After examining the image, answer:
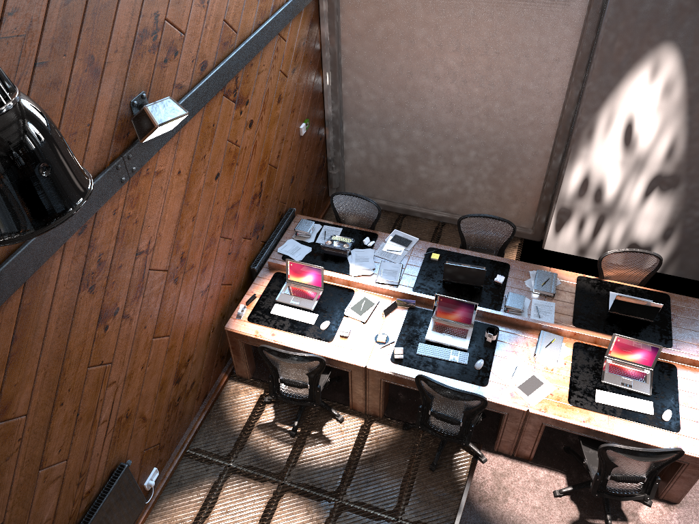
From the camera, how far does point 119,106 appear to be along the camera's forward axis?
370 cm

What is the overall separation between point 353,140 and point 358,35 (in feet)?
4.34

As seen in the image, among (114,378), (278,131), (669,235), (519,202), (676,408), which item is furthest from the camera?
(519,202)

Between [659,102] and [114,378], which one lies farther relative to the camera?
[659,102]

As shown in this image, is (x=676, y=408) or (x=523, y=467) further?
(x=523, y=467)

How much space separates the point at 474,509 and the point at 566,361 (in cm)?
147

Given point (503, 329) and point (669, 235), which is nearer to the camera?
point (503, 329)

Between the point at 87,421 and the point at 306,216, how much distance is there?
3.32m

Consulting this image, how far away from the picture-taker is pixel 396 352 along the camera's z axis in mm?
5270

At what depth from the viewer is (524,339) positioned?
539 cm

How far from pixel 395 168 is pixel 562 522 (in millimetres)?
4317

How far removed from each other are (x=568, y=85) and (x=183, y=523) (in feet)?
17.8

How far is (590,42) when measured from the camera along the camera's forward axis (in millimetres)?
5691

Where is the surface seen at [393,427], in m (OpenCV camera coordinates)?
(0.41, 1.53, 5.61)

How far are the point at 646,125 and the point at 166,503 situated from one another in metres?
5.55

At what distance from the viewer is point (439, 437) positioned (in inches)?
199

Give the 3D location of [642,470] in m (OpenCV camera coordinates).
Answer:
(2.18, 1.55, 4.51)

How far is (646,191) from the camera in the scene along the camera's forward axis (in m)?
6.22

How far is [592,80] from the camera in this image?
5654 millimetres

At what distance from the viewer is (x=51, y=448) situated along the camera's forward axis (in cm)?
378

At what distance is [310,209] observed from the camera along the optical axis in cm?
747

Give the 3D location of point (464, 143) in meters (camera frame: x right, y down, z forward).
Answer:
(1.32, -1.36, 6.93)

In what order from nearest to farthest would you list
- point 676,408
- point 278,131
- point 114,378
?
point 114,378 < point 676,408 < point 278,131
